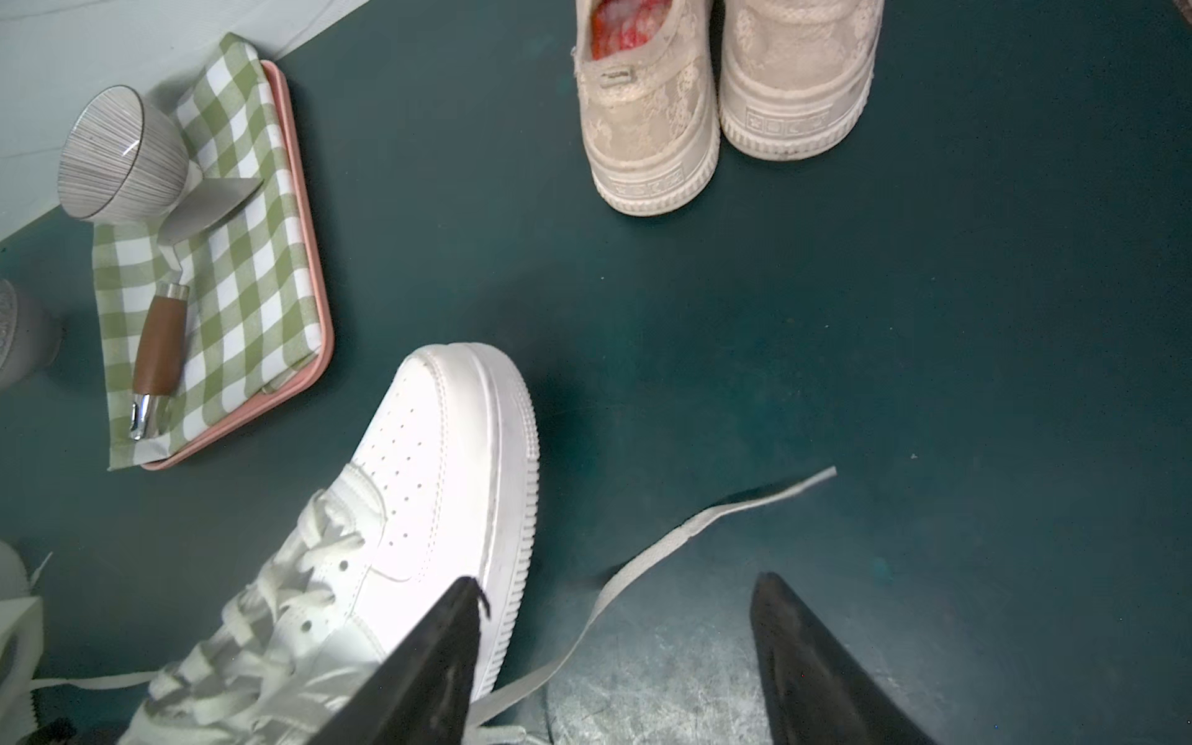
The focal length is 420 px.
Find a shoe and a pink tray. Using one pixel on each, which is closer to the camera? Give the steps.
Shoe: pixel (801, 48), depth ≈ 19.3 cm
Pink tray: pixel (262, 401), depth ≈ 32.3 cm
Compare the depths: 19.3 < 32.3
Closer: shoe
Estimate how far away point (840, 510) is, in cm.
20.9
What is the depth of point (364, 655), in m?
0.178
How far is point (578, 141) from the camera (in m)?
0.290
